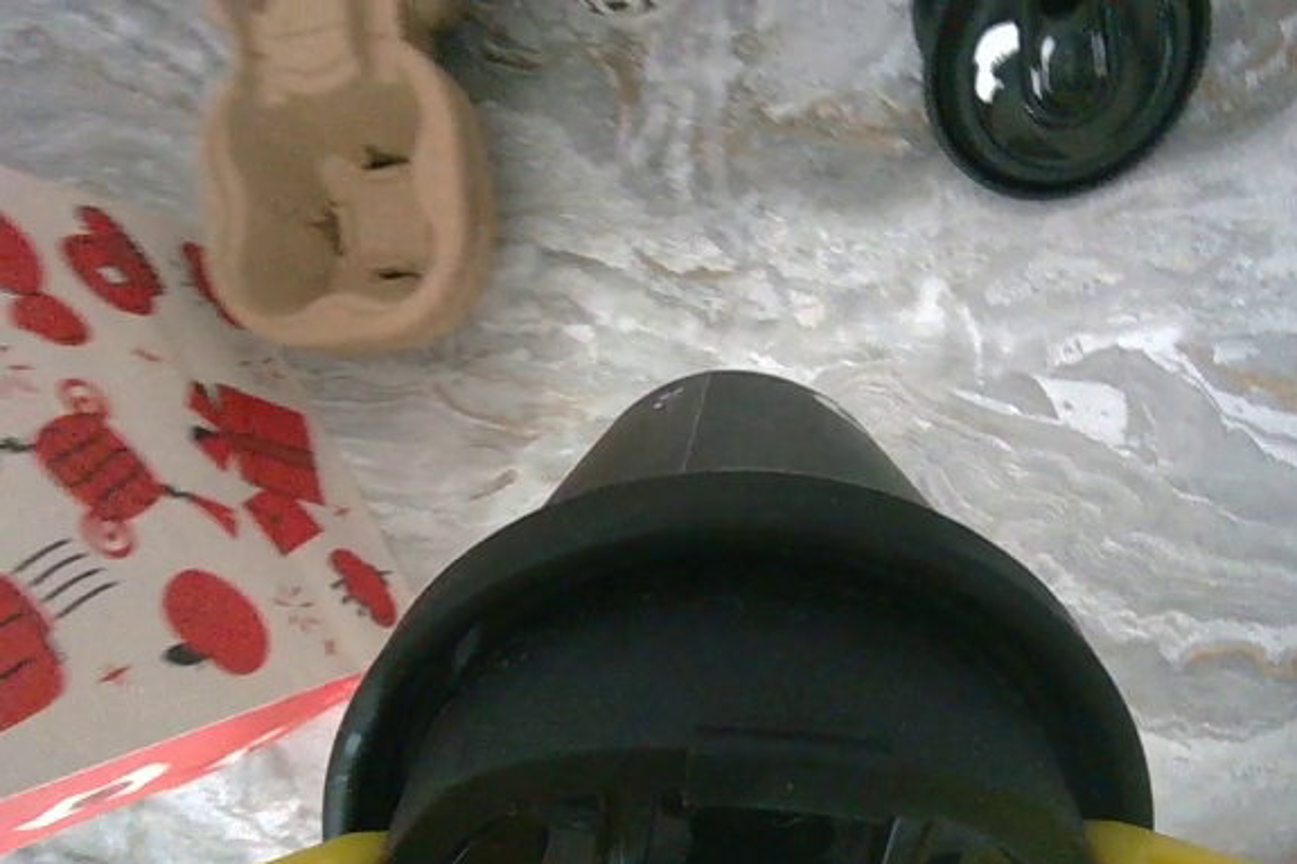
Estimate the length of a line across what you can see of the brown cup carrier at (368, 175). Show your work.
Physical size: about 10.7 cm
Edge pixels: (204, 175), (490, 175)
Size in the image = 490 - 204 = 286 px
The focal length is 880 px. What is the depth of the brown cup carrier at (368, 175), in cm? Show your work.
Depth = focal length * physical size / size in the image = 880 * 10.7 / 286 = 32.9 cm
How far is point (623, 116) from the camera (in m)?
0.35
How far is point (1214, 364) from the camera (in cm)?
31.1
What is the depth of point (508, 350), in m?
0.37
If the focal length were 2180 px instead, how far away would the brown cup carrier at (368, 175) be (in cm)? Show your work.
Depth = focal length * physical size / size in the image = 2180 * 10.7 / 286 = 81.6 cm
